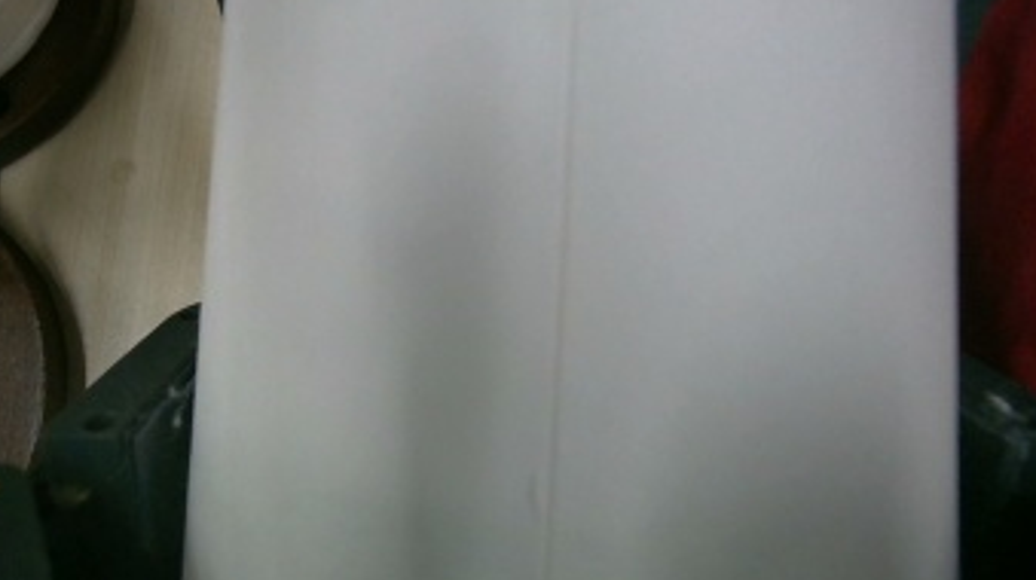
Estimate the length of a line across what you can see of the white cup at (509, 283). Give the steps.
Real span ≈ 6.1 cm
Endpoints: (206, 283), (955, 283)
Span in the image = 955 − 206 = 749 px
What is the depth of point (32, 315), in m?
0.147
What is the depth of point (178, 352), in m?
0.071
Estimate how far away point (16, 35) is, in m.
0.152
